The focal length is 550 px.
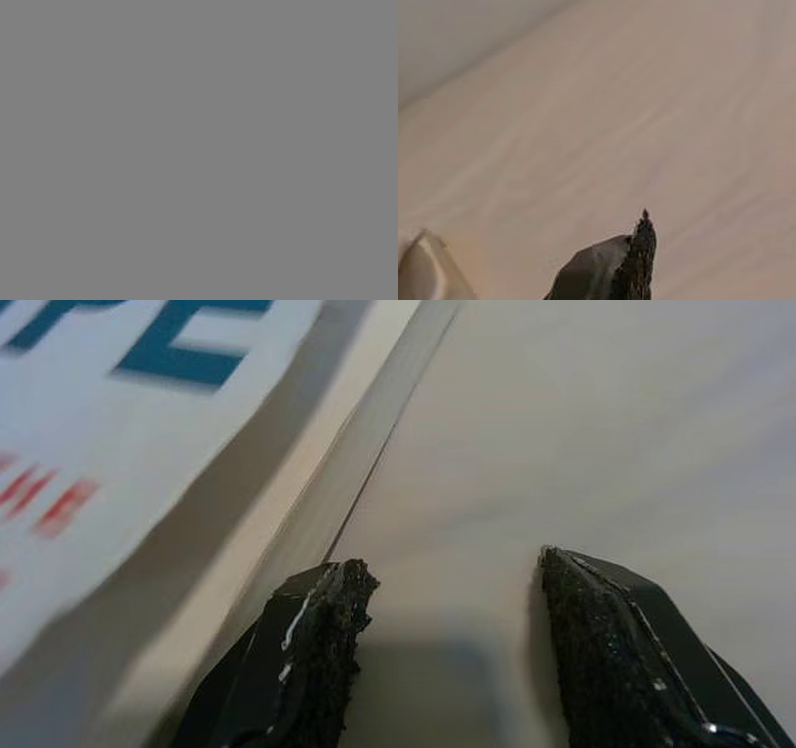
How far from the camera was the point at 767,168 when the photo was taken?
24.3cm

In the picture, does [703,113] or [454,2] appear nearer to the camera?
[703,113]

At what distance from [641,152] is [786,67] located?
10.1cm

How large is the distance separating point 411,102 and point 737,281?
949 mm

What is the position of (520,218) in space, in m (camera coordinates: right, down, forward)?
(-0.052, 0.047, 0.388)

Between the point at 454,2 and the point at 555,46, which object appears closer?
the point at 555,46

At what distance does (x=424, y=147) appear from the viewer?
0.750m

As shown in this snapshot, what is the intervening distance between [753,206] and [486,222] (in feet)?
0.797

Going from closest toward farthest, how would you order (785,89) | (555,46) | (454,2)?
(785,89) < (555,46) < (454,2)

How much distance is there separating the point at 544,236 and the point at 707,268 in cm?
14.6

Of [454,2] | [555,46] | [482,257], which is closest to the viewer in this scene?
[482,257]

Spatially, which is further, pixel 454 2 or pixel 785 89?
pixel 454 2

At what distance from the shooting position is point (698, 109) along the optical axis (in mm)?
341

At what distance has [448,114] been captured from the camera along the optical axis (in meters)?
0.802

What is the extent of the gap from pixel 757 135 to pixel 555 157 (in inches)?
8.08

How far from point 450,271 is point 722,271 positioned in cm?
21.9

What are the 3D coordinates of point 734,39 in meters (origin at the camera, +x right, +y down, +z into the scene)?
(0.097, -0.078, 0.390)

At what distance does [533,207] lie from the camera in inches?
15.29

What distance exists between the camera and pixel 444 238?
0.450 metres

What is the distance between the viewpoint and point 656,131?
35.6 cm

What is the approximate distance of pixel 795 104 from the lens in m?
0.270

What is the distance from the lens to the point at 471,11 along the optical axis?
102.2 centimetres

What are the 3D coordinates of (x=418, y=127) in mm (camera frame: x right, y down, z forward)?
(-251, -29, 851)
